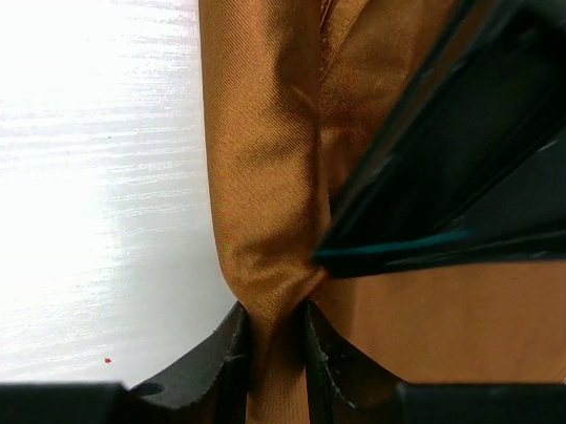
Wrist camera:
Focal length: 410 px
Prompt: What distance is the napkin located at [263, 148] from the robot's fingertips?
Response: 0.058 metres

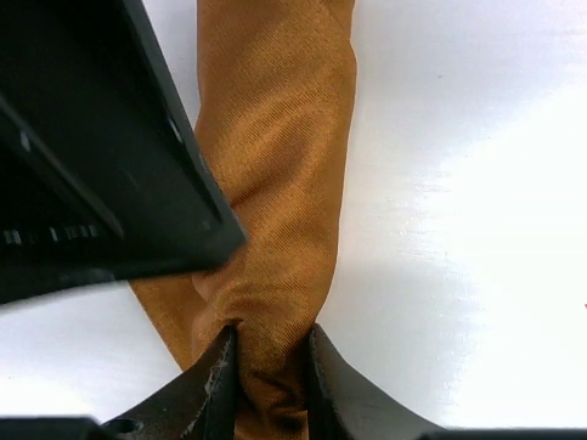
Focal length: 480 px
Prompt: What distance is the napkin located at [276, 141] from the robot's fingertips?
Response: 0.059 metres

